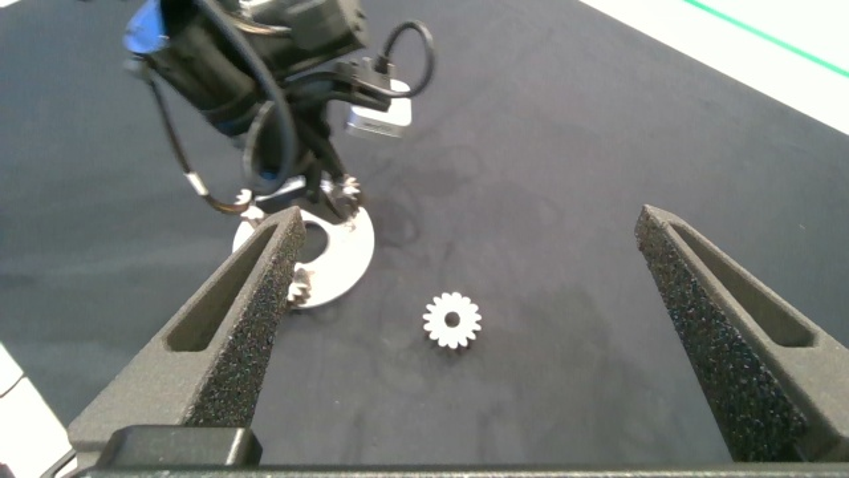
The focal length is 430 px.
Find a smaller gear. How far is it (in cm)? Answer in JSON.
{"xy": [453, 318], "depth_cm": 40.5}
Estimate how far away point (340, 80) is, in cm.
29.4
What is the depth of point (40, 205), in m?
0.462
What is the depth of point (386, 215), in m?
0.461
